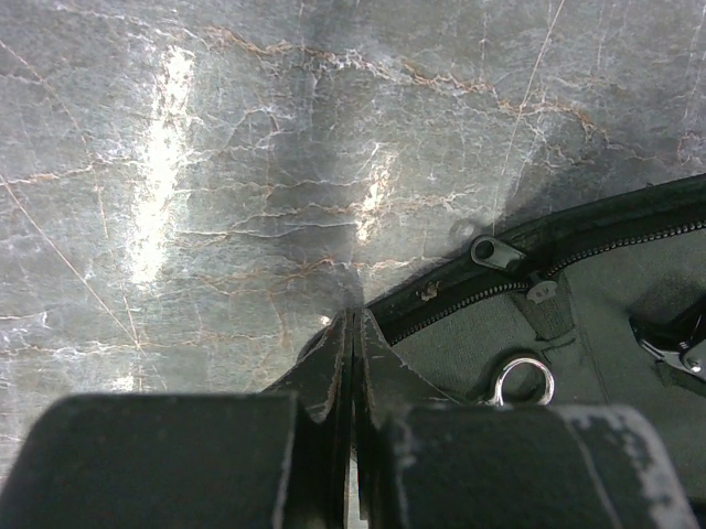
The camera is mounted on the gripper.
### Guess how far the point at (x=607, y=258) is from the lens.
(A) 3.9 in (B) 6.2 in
(B)

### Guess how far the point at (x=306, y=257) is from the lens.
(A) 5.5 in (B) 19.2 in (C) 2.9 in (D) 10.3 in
(A)

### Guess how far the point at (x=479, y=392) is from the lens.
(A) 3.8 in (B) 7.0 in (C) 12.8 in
(B)

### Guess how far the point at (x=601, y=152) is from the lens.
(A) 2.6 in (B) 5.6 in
(B)

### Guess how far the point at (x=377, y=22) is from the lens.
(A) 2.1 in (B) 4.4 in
(B)

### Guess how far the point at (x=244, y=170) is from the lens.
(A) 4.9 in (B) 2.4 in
(A)

